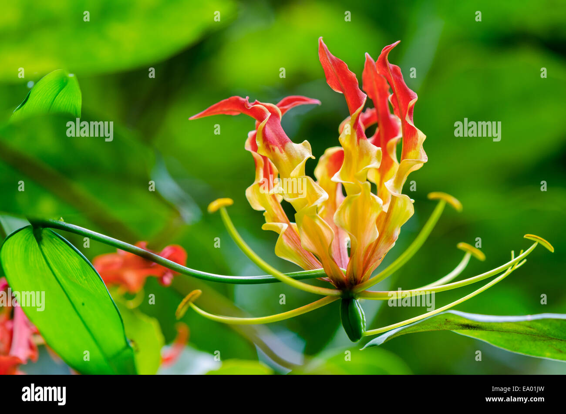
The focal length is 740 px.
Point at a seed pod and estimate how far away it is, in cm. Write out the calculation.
Location: (352, 318)
Opposite edges: (348, 298), (357, 341)
Span in pixels = √((357 - 348)² + (341 - 298)²) = 44 px
Physical span ≈ 1.0 cm
Depth = focal length · physical span / span in pixels = 740 · 1.0 / 44 = 16.8 cm
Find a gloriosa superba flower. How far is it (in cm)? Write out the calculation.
Location: (335, 207)
Opposite edges: (318, 41), (372, 332)
Span in pixels = √((372 - 318)² + (332 - 41)²) = 296 px
Physical span ≈ 6.9 cm
Depth = focal length · physical span / span in pixels = 740 · 6.9 / 296 = 17.2 cm
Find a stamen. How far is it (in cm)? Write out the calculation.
Location: (445, 287)
Opposite edges: (360, 297), (537, 244)
Span in pixels = √((537 - 360)² + (297 - 244)²) = 185 px
Physical span ≈ 4.3 cm
Depth = focal length · physical span / span in pixels = 740 · 4.3 / 185 = 17.2 cm
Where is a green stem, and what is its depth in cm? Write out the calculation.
Location: (170, 262)
Opposite edges: (29, 219), (321, 276)
Span in pixels = √((321 - 29)² + (276 - 219)²) = 298 px
Physical span ≈ 6.4 cm
Depth = focal length · physical span / span in pixels = 740 · 6.4 / 298 = 15.9 cm
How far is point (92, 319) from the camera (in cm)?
17.2
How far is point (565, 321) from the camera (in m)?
0.156
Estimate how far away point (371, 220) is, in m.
0.171
